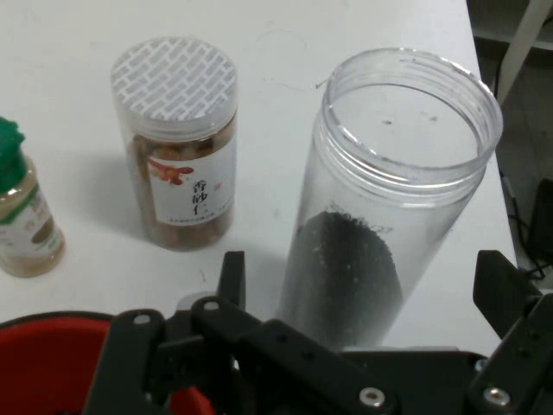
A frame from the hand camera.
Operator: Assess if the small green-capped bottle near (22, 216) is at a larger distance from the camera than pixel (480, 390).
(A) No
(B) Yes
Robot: B
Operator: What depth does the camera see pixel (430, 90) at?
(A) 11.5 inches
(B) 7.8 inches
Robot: B
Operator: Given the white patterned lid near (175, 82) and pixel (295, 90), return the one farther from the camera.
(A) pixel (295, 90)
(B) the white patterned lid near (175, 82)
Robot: A
